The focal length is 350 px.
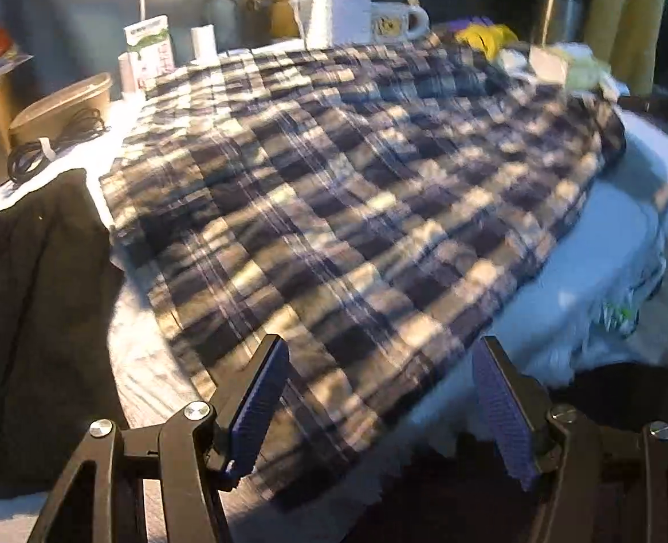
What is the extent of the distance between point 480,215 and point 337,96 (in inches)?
6.68

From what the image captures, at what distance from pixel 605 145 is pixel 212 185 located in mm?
320

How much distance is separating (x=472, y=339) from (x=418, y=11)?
25.17 inches

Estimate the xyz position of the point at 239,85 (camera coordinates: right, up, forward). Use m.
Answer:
(-0.126, 0.228, 0.387)

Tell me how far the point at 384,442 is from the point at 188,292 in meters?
0.122

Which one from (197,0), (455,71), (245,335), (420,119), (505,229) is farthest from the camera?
(197,0)

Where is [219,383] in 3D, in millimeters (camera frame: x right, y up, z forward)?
(-52, -49, 145)

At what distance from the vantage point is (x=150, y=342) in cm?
16.3

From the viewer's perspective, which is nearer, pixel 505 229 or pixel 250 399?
pixel 250 399

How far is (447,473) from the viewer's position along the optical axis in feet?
0.429

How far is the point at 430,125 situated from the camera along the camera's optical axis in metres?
0.286

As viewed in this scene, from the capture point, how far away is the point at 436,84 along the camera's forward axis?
32.3cm

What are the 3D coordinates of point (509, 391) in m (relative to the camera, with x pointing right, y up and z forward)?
(0.044, -0.031, 0.078)

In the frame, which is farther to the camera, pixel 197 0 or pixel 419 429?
pixel 197 0

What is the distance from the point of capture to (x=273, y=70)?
405 millimetres

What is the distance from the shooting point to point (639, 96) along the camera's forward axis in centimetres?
19.4

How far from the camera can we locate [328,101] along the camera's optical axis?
10.60 inches

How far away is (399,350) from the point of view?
14.7cm

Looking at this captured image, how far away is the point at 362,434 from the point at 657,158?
0.452 meters

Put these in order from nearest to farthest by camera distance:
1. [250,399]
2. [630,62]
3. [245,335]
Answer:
[250,399]
[245,335]
[630,62]

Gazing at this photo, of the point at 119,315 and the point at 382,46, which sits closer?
the point at 119,315

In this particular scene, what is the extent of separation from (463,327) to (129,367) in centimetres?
16.6

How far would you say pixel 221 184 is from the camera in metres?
0.214
